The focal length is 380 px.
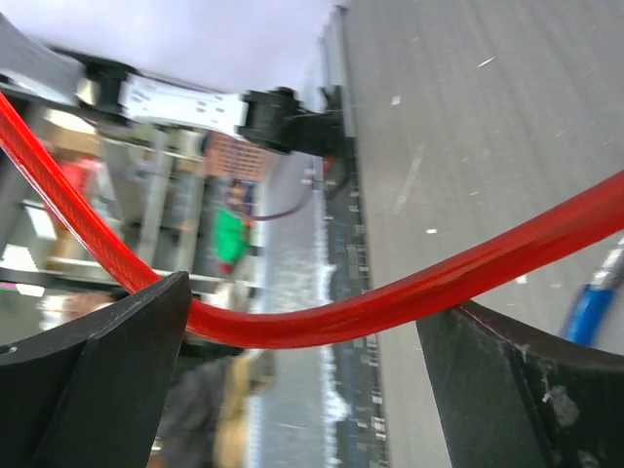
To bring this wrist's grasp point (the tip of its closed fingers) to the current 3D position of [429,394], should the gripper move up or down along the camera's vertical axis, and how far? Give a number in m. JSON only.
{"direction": "down", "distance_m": 0.115}

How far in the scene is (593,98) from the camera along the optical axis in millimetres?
229

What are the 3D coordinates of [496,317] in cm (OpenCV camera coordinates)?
(5.0, 2.1, 10.0)

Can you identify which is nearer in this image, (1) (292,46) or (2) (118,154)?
(1) (292,46)

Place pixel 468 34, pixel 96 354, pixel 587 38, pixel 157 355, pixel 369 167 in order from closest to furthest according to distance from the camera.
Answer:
pixel 96 354 → pixel 157 355 → pixel 587 38 → pixel 468 34 → pixel 369 167

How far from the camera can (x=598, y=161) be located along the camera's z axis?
0.723 feet

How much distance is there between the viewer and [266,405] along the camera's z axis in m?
0.775

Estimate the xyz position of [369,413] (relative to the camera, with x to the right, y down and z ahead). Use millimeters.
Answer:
(66, 187, 407)

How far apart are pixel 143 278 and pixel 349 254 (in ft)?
1.294

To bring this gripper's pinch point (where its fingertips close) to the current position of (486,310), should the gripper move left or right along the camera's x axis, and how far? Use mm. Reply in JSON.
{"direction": "right", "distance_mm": 52}

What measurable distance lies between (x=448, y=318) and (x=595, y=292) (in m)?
0.147

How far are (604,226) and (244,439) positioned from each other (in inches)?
38.46

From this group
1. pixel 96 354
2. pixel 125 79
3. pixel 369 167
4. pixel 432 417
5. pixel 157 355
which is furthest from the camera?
pixel 125 79

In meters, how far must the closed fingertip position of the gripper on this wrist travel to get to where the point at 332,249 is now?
0.421

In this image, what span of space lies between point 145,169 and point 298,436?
13.585 feet

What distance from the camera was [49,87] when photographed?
51.2 cm

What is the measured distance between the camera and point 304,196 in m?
0.736

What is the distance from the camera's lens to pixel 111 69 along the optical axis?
57.0cm

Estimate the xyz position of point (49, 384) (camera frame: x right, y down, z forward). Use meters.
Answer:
(-0.046, 0.026, 0.068)

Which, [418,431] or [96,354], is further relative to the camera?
[418,431]

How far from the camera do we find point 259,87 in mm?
905

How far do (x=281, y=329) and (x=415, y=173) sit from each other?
31.5 cm

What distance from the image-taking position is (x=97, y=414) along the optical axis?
84 mm

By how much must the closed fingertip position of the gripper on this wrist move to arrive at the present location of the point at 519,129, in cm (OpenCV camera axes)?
(15.7, -9.8, 12.8)

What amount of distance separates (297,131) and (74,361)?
20.96 inches

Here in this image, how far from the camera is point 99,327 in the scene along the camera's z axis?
0.092 m
